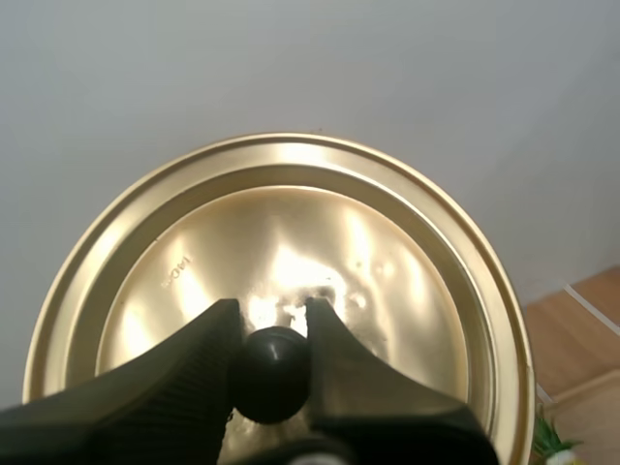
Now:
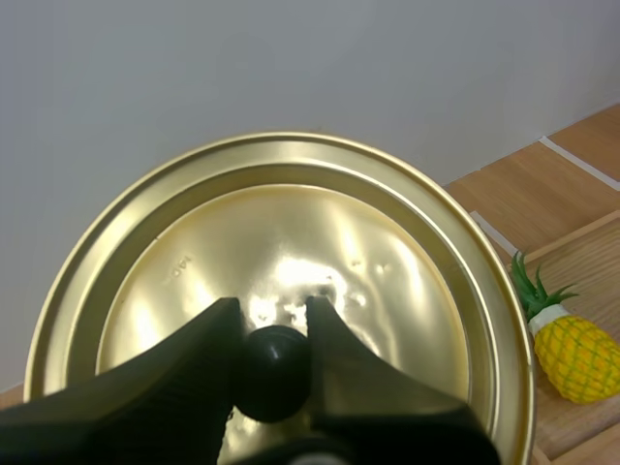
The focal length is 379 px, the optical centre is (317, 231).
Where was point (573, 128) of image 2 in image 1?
[595, 279]
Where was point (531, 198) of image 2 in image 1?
[556, 343]
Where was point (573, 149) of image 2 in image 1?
[593, 299]
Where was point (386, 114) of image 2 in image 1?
hidden
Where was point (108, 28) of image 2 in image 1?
hidden
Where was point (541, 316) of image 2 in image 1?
[554, 459]
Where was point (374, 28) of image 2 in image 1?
hidden
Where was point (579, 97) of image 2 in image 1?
[596, 258]
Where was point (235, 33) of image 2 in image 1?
hidden
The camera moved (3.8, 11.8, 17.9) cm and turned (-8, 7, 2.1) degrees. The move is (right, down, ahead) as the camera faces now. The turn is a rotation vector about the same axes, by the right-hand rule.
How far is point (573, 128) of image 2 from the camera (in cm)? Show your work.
In image 1: (595, 279)
Lens distortion: small
With the camera's turn undone = (595, 279) rotated by (8, -7, -2.1) degrees = (528, 216)
Shift in y = 216 − 128 = 88 px
Pixels from centre = 216 − 231 = -15 px
Depth = (focal length × move down − pixels from centre × move ahead) ÷ shift = (379 × 11.8 − (-15) × 17.9) ÷ 88 = (4472.2 − (-268.5)) ÷ 88 = 4740.7 ÷ 88 = 53.9 cm
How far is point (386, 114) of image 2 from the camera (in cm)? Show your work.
In image 1: hidden, so can't triangulate
Estimated depth ≈ 38.9 cm
